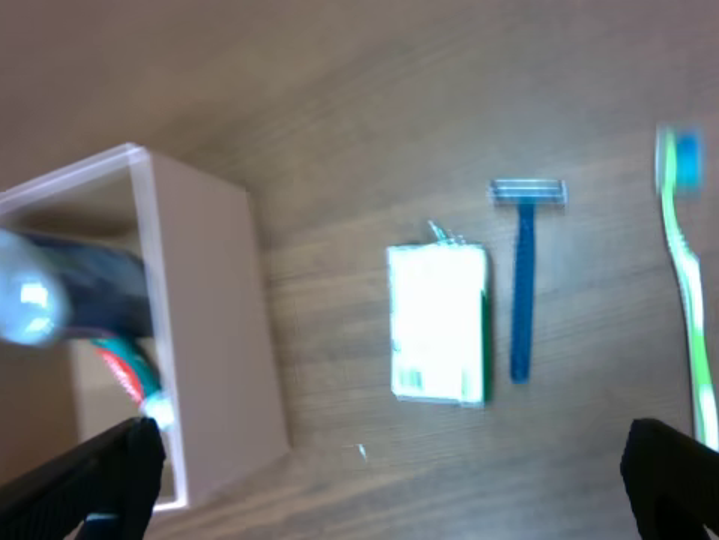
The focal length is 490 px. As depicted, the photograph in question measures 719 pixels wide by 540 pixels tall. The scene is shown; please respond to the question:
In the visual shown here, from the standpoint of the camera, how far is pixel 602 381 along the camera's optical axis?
26.5 centimetres

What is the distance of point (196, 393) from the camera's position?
0.837 ft

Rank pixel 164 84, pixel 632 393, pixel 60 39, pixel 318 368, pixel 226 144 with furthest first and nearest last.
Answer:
1. pixel 60 39
2. pixel 164 84
3. pixel 226 144
4. pixel 318 368
5. pixel 632 393

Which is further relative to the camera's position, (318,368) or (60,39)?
(60,39)

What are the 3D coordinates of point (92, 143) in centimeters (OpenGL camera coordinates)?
(-22.8, 10.8, -42.5)

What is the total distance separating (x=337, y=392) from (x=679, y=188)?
23.8 cm

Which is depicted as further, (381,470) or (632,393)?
(381,470)

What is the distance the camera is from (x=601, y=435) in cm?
26.3

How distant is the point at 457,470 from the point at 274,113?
275 millimetres

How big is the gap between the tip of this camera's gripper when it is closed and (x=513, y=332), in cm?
20.8

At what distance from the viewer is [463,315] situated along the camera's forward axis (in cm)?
26.9

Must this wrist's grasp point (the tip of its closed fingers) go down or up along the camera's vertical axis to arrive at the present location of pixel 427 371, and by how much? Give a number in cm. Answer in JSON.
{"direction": "down", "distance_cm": 2.3}

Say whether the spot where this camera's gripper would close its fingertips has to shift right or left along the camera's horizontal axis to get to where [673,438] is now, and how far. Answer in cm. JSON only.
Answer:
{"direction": "right", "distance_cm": 4.7}

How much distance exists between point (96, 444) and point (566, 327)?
0.253 meters

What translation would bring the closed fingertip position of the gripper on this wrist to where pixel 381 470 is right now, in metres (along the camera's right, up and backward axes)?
(0.009, -0.092, -0.211)

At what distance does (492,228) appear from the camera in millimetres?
296

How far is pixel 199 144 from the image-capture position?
38.4 centimetres

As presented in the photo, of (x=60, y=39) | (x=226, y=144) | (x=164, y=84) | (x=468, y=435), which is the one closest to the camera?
(x=468, y=435)

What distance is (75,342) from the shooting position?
1.331 feet

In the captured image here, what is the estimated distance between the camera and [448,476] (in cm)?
29.1

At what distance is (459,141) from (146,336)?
26.8cm

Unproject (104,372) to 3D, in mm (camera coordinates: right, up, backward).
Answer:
(-201, -81, -393)

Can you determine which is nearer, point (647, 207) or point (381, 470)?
point (647, 207)

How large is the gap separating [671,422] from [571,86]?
0.659 ft

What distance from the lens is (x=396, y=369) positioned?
283 millimetres

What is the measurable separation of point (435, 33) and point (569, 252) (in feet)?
0.563

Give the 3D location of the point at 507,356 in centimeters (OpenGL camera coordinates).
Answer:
(8.8, -5.1, -28.5)
